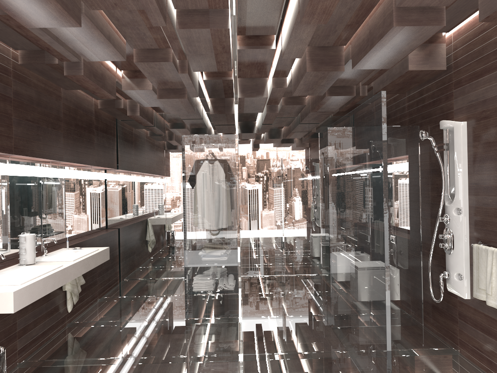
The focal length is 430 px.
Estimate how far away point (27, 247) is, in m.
3.537
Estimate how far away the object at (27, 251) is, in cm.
360.4
